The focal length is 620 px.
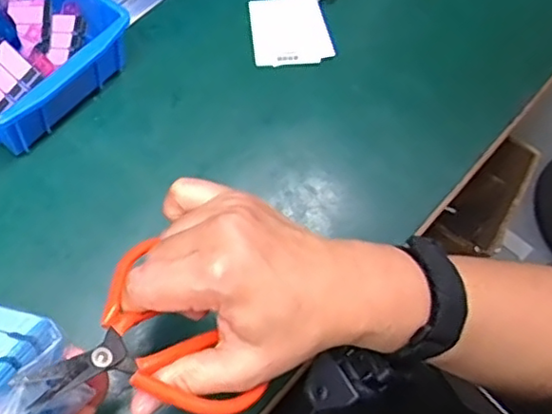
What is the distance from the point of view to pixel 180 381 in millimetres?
295

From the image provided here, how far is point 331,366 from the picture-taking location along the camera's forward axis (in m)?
0.36

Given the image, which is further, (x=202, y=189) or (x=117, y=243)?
(x=117, y=243)

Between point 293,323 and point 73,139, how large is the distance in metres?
0.26

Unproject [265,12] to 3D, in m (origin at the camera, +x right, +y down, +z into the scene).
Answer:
(-0.010, -0.171, 0.547)

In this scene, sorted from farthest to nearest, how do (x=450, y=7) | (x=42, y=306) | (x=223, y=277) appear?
(x=450, y=7) → (x=42, y=306) → (x=223, y=277)

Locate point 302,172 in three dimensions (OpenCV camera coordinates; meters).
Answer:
(0.020, -0.028, 0.507)

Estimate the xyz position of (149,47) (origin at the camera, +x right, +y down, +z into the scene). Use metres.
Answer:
(-0.108, -0.136, 0.518)

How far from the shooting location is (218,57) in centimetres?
53.1

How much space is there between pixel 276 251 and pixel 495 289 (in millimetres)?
142

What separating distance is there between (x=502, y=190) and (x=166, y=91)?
2.634 ft

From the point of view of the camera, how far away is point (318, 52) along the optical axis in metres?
0.55

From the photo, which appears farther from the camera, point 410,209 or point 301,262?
point 410,209

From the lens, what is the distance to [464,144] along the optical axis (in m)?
0.57

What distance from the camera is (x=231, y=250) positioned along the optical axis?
29.0 centimetres

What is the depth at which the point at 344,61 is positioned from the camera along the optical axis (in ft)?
1.84

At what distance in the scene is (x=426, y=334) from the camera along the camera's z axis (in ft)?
1.12

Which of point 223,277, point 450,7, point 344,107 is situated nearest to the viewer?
point 223,277

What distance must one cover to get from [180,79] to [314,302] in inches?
10.88

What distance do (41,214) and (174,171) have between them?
107mm

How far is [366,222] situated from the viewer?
0.51 metres

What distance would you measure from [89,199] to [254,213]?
0.636ft

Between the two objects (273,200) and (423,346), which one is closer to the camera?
(423,346)
